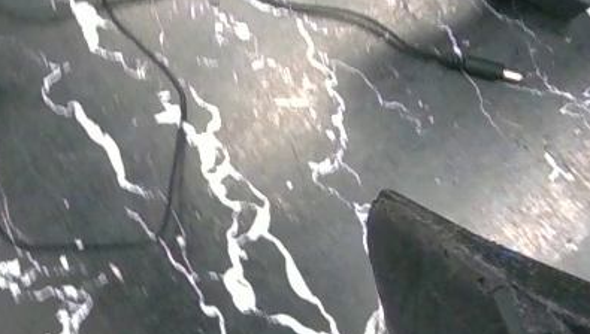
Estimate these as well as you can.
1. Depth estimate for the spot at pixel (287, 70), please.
about 13.0 in
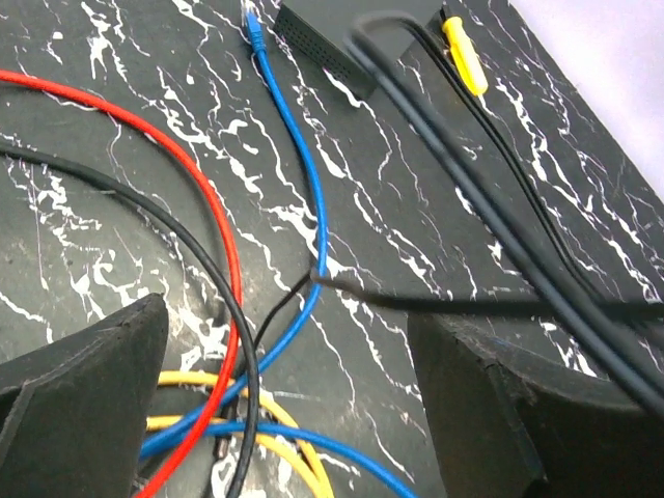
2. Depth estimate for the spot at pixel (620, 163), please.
about 20.3 in
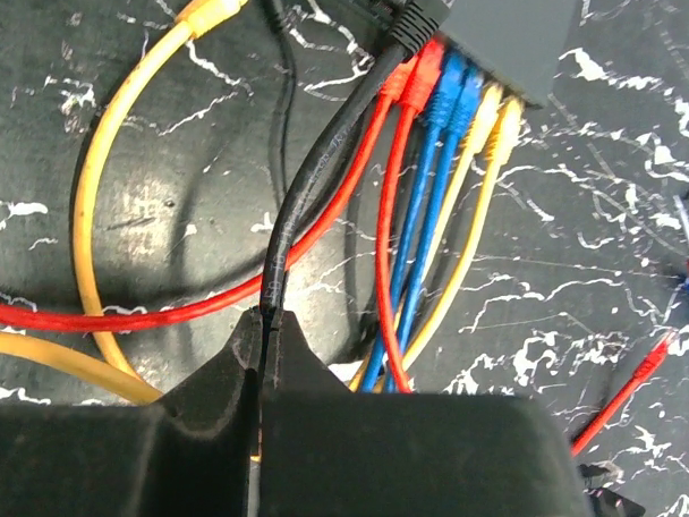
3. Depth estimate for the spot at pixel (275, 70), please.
about 8.1 in
